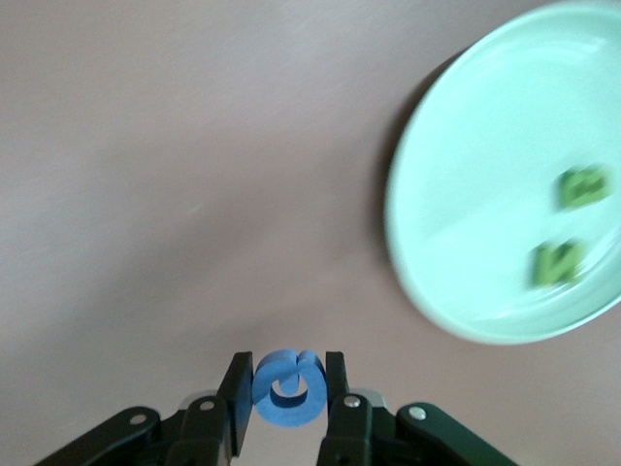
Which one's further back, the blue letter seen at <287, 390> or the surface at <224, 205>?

surface at <224, 205>

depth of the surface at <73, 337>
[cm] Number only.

23.0

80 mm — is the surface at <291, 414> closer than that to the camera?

No

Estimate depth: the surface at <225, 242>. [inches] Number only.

8.9

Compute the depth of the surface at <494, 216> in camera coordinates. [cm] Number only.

24.4

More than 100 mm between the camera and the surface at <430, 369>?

Yes

